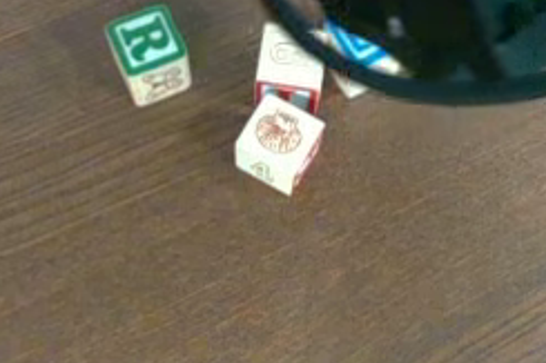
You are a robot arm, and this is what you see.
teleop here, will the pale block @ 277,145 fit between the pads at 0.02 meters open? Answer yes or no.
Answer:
no
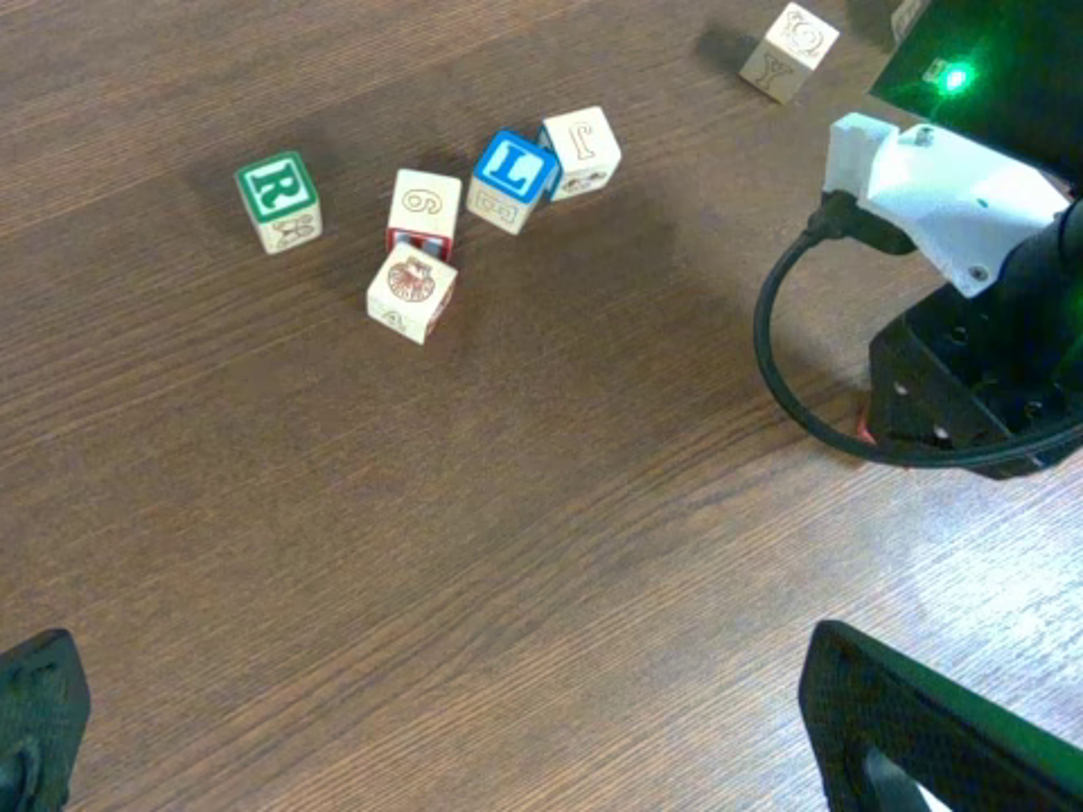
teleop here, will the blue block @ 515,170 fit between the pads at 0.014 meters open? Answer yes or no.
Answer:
no
